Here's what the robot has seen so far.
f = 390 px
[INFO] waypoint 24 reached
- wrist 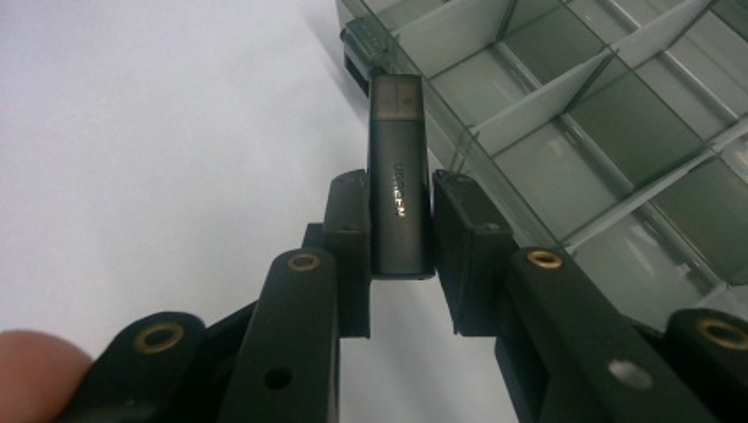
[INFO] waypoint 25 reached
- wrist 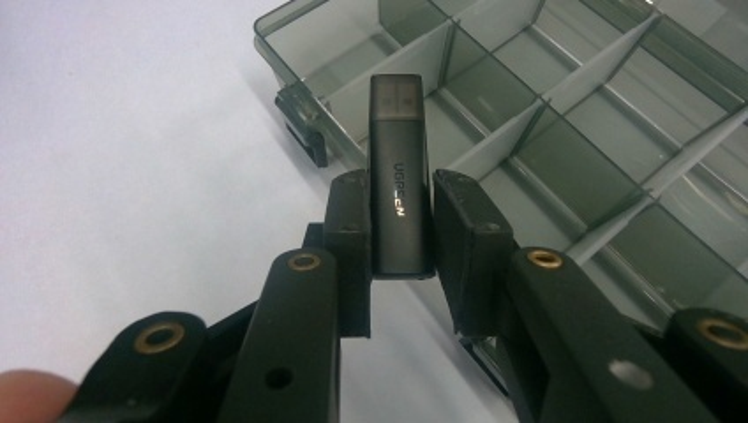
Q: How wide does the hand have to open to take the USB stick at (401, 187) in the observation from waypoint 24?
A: 1.4 centimetres
